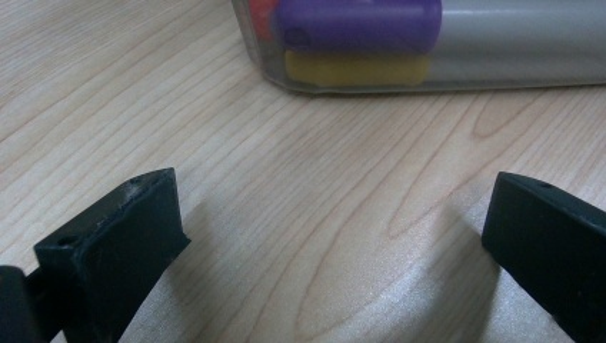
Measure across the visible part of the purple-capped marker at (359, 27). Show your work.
Physical span ≈ 4.7 cm
Edge pixels: (275, 27), (439, 27)
Span in pixels = 439 − 275 = 164 px
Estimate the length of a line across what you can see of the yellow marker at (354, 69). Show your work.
Physical span ≈ 4.9 cm
Edge pixels: (286, 68), (426, 72)
Span in pixels = √((426 − 286)² + (72 − 68)²) = 140 px
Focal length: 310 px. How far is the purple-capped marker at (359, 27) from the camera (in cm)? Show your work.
Distance from the camera = focal length × physical span / span in pixels = 310 × 4.7 / 164 = 8.9 cm
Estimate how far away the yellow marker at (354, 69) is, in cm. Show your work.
Distance from the camera = focal length × physical span / span in pixels = 310 × 4.9 / 140 = 10.8 cm
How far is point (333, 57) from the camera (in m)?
0.101
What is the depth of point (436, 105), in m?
0.120
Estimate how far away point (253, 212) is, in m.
0.101
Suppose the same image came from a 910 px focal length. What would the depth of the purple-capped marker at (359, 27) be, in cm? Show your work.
Distance from the camera = focal length × physical span / span in pixels = 910 × 4.7 / 164 = 26.1 cm
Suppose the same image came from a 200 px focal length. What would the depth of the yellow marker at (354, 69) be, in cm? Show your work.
Distance from the camera = focal length × physical span / span in pixels = 200 × 4.9 / 140 = 7.0 cm
